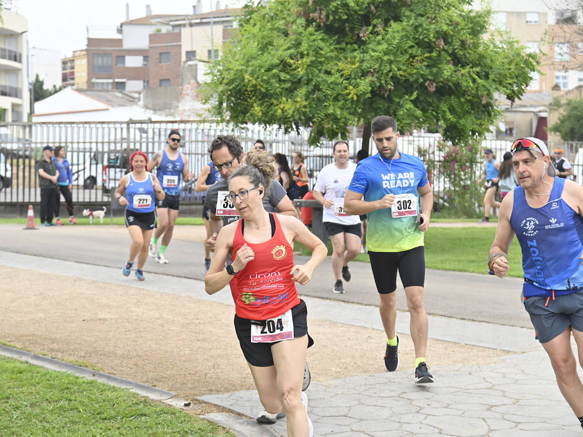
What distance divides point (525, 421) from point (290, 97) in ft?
33.3

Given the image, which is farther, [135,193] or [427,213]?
[135,193]

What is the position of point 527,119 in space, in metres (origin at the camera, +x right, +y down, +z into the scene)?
(16.13, -6.77, 57.21)

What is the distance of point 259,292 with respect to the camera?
4.75 meters

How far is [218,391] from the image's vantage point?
6.27 m

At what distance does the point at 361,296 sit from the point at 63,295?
154 inches

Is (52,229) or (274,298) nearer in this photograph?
(274,298)

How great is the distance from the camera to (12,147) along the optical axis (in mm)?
25642

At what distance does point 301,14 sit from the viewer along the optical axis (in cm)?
1555

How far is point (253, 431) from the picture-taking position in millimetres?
5244

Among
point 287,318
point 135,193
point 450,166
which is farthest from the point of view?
point 450,166

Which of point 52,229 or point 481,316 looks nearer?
point 481,316

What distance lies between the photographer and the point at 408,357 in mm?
7531

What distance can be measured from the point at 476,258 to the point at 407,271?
28.3ft

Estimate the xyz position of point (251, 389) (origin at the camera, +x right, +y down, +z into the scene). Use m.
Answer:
(-0.30, 1.30, 6.34)

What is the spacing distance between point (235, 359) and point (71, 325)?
243 cm

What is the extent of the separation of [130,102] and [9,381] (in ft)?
183

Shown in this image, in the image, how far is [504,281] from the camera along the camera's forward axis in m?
12.5

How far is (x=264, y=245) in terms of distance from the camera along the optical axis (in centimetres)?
474

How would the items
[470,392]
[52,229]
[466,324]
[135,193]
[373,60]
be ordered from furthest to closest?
1. [52,229]
2. [373,60]
3. [135,193]
4. [466,324]
5. [470,392]

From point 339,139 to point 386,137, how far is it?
13.9m

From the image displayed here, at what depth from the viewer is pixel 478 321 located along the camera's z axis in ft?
30.7

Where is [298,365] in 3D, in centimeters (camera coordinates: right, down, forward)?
(4, 81, 463)
